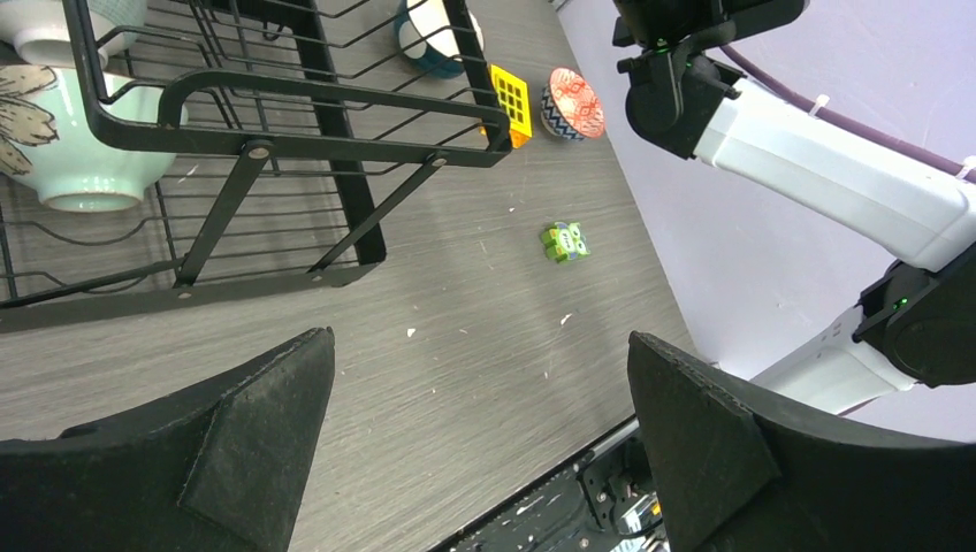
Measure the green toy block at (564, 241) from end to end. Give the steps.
Physical size ≈ 5.5 cm
Endpoints: (558, 222), (570, 260)
Size in the image = √((570 - 558)² + (260 - 222)²) = 40 px
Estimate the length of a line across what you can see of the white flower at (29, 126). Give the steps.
Physical size ≈ 5.9 cm
Endpoints: (29, 66), (29, 173)
Size in the image = 173 - 66 = 107 px
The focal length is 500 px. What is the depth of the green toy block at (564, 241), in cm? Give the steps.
Distance = focal length × physical size / size in the image = 500 × 5.5 / 40 = 68.8 cm
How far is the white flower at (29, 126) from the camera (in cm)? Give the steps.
Distance = focal length × physical size / size in the image = 500 × 5.9 / 107 = 27.6 cm
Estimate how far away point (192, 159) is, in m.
0.418
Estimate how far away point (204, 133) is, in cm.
18.7
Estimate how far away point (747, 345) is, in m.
0.792
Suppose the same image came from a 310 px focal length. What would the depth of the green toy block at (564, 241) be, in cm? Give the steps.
Distance = focal length × physical size / size in the image = 310 × 5.5 / 40 = 42.6 cm
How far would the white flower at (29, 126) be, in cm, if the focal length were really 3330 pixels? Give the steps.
Distance = focal length × physical size / size in the image = 3330 × 5.9 / 107 = 183.6 cm
